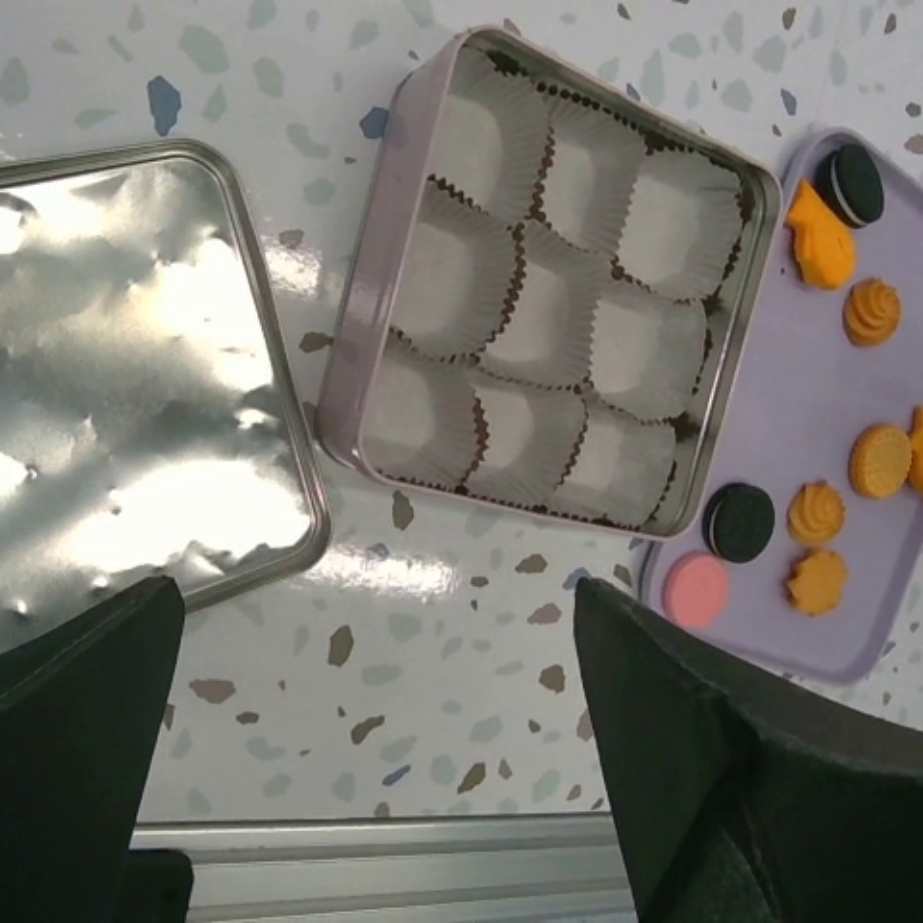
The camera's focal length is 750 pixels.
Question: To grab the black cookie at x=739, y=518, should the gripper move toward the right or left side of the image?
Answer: right

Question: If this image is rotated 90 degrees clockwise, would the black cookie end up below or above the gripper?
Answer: below

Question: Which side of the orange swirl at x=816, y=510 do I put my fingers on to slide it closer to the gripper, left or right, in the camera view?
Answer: right

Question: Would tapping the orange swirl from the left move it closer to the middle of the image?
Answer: no

